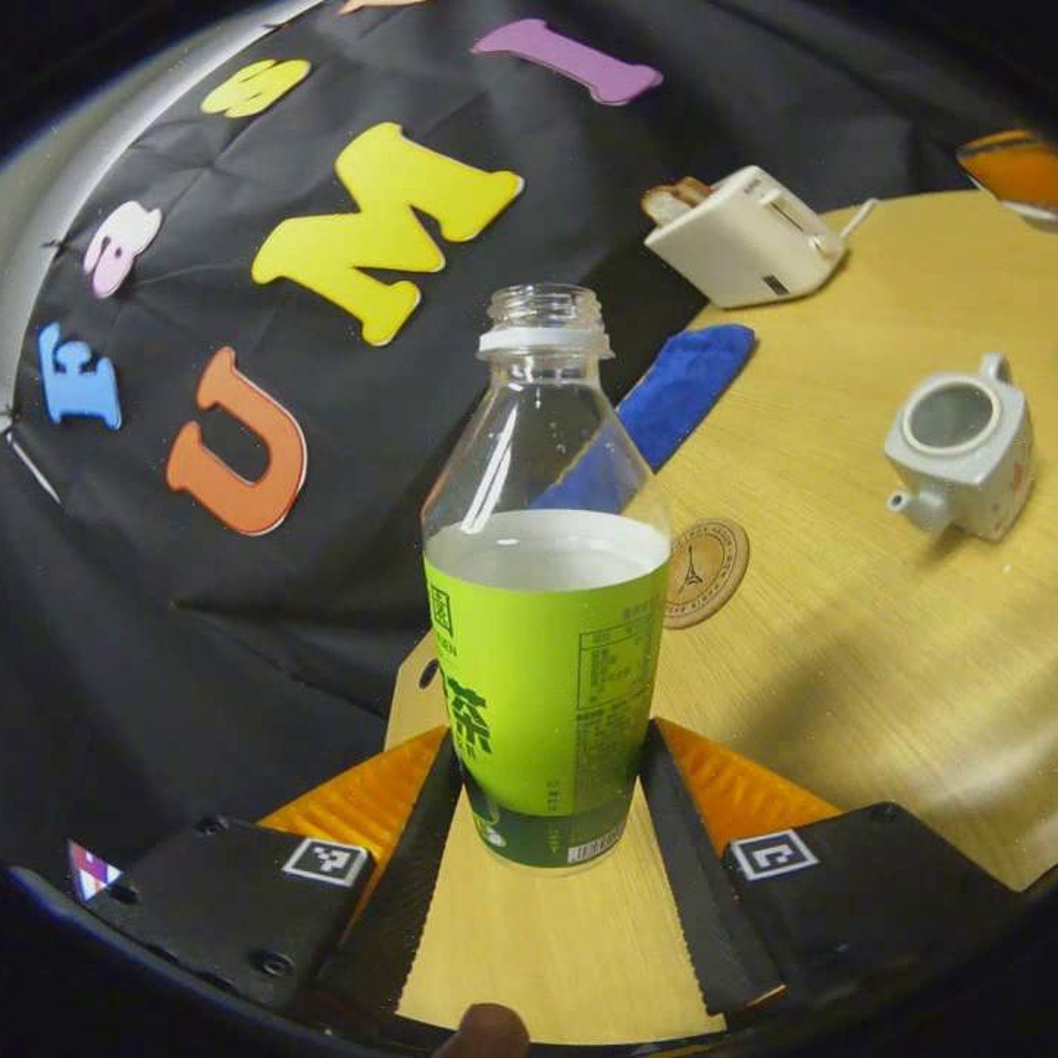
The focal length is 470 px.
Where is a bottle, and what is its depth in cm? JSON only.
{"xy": [547, 509], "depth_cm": 9.1}
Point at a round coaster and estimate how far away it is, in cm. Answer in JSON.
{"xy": [710, 556], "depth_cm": 31.5}
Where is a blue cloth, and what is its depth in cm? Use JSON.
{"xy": [697, 365], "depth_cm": 48.0}
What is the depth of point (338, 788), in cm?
9.4
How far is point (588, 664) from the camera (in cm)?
9.4
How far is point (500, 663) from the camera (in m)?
0.095
